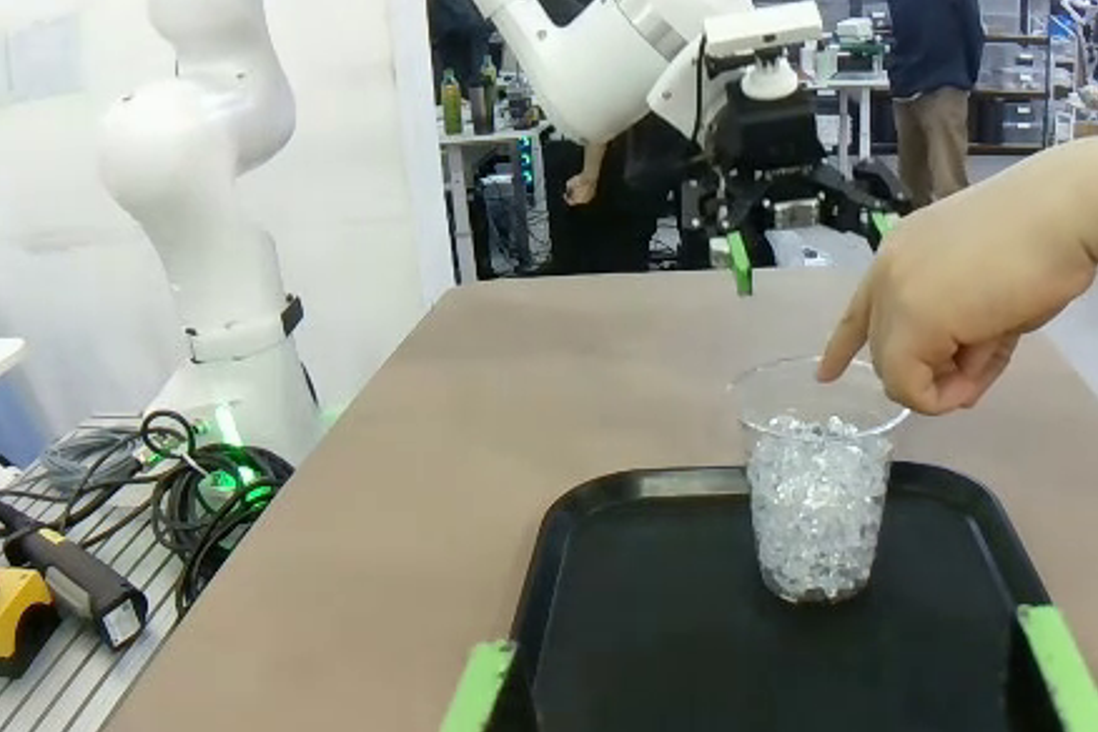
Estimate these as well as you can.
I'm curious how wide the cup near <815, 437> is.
6.3 cm

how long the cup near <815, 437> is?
11.8 cm

